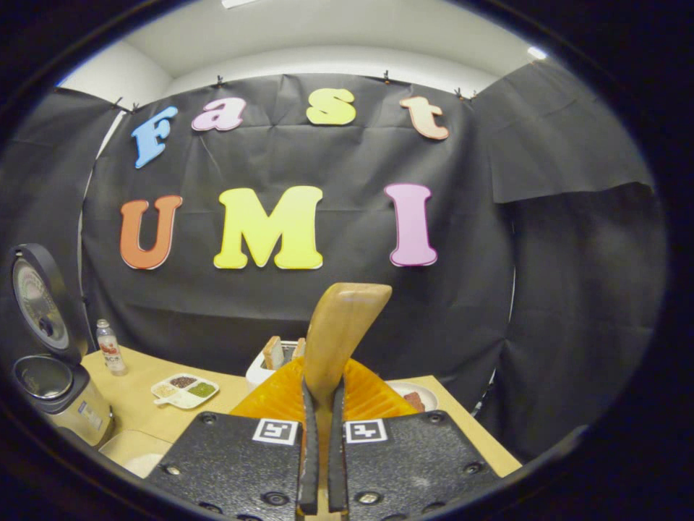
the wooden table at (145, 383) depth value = 35.7 cm
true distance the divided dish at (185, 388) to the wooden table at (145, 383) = 13.8 cm
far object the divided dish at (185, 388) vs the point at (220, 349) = the point at (220, 349)
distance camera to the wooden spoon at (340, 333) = 9.6 cm
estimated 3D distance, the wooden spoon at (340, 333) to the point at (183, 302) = 77.0 cm
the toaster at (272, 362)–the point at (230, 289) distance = 38.2 cm
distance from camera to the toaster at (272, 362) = 39.3 cm
